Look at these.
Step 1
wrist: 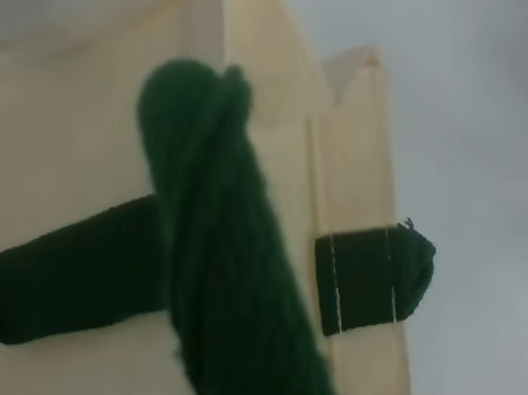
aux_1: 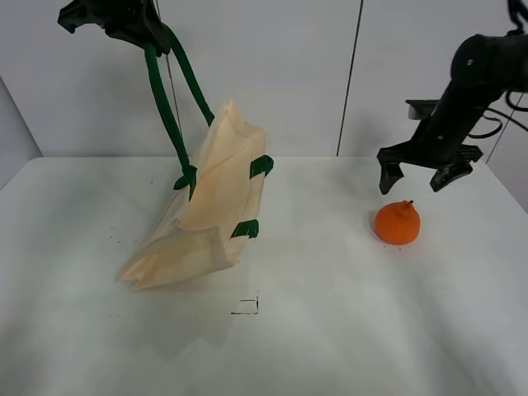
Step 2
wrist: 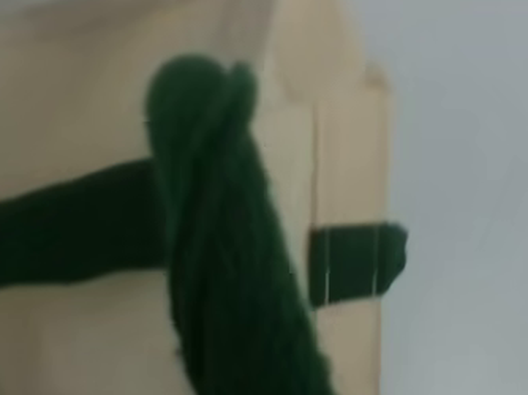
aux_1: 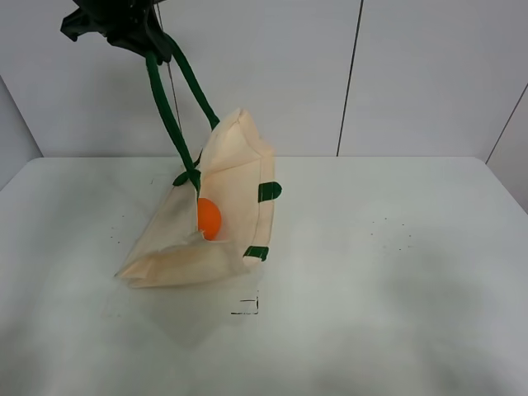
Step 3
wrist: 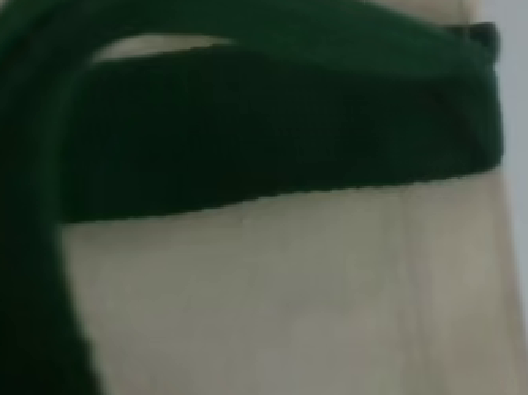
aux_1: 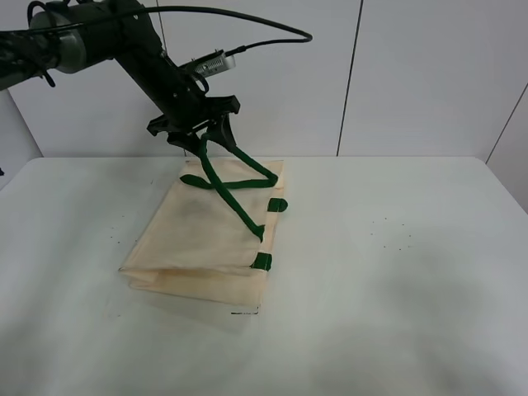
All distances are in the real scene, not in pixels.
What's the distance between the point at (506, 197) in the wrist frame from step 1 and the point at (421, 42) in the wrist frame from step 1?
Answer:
10.0 centimeters
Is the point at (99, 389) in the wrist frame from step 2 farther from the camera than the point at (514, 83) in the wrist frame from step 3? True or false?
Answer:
true
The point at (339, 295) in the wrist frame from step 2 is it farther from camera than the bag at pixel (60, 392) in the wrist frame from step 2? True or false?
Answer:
true
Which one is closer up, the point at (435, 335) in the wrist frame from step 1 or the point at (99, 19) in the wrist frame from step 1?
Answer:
the point at (99, 19) in the wrist frame from step 1
